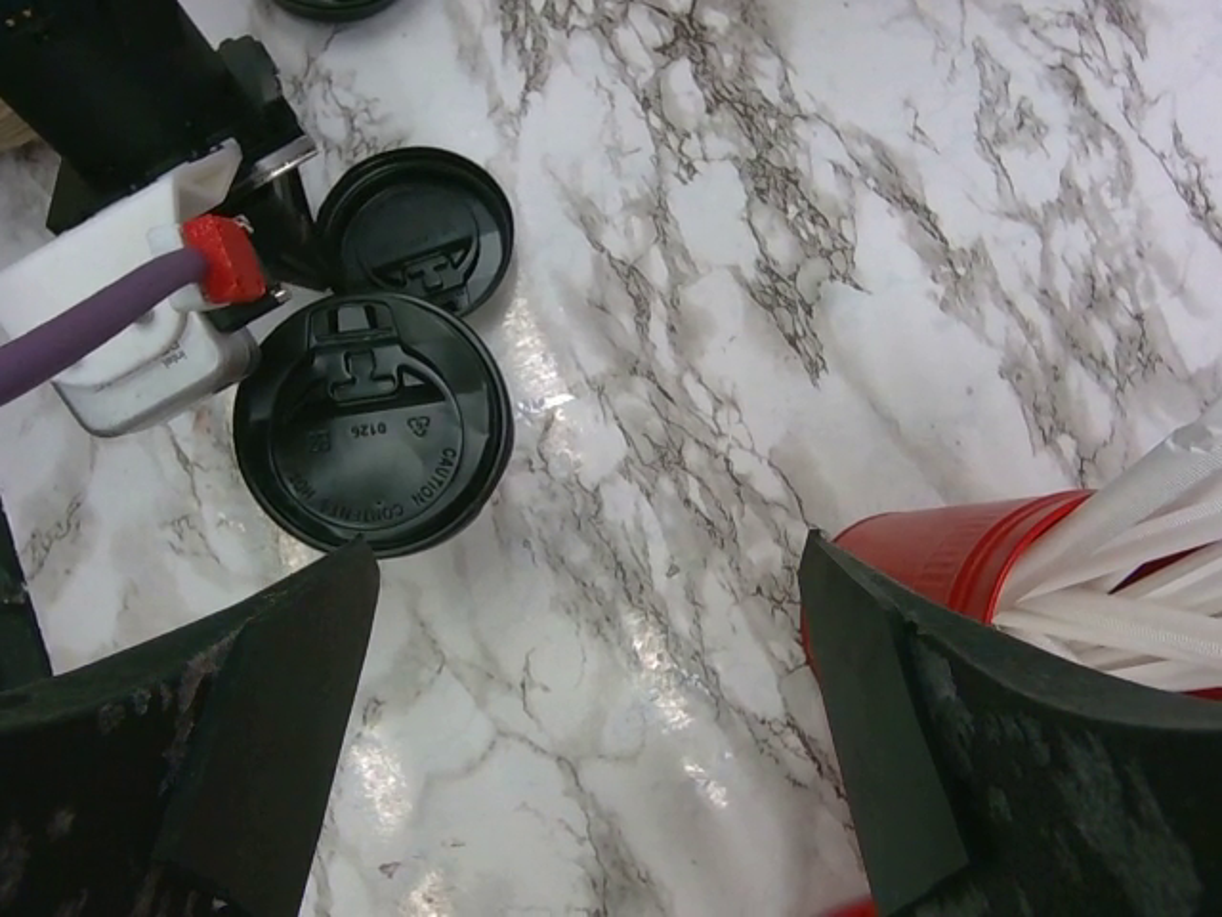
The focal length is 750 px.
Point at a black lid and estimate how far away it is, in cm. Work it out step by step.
Pixel: (371, 415)
Opposite edges: (307, 543), (438, 310)
Apparent size = √((438 − 307)² + (543 − 310)²) = 267 px
Real size ≈ 8.5 cm
Depth = focal length × real size / apparent size = 750 × 8.5 / 267 = 23.9 cm
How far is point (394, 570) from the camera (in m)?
0.35
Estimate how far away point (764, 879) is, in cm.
34.5
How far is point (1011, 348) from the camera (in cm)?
39.0
